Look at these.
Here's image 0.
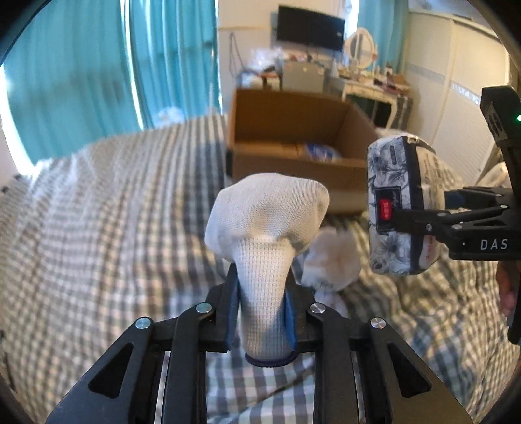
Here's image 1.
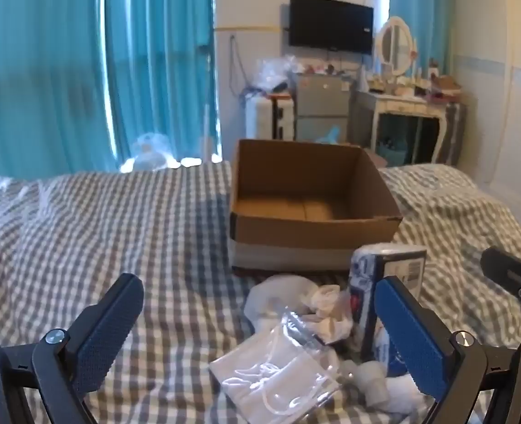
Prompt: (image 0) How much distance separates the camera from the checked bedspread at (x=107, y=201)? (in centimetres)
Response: About 26.8 centimetres

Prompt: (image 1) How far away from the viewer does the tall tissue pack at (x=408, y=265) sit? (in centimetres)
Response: About 26.2 centimetres

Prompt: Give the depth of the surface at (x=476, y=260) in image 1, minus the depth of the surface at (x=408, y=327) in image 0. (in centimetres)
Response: 19.9 centimetres

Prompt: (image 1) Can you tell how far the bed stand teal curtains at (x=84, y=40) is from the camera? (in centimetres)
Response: About 138.4 centimetres

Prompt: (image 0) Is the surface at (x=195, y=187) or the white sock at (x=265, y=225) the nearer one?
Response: The white sock at (x=265, y=225)

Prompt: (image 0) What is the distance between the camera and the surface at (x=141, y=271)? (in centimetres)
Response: About 19.7 centimetres

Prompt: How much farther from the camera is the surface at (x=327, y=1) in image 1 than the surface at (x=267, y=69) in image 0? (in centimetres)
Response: 32.6 centimetres

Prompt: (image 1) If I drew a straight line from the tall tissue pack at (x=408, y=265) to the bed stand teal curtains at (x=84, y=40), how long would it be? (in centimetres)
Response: About 213.4 centimetres

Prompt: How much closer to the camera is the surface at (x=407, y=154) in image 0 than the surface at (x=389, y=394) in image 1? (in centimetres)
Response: 8.1 centimetres

